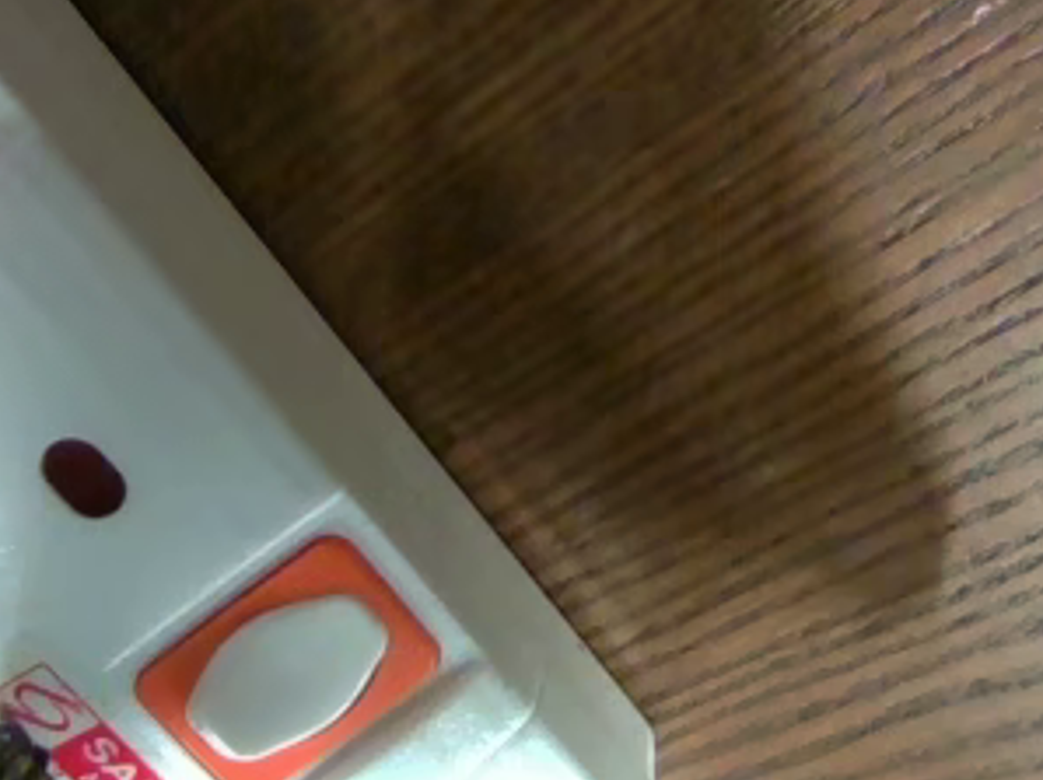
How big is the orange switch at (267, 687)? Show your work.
Real size ≈ 2.2 cm
Edges: (186, 749), (393, 593)
Size in the image = √((393 - 186)² + (749 - 593)²) = 259 px
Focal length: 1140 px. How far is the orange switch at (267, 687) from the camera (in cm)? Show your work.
Depth = focal length × real size / size in the image = 1140 × 2.2 / 259 = 9.7 cm
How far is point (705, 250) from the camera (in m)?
0.101
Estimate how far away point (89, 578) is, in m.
0.090
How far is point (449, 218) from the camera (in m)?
0.100
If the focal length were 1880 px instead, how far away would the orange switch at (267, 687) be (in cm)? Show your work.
Depth = focal length × real size / size in the image = 1880 × 2.2 / 259 = 16.0 cm
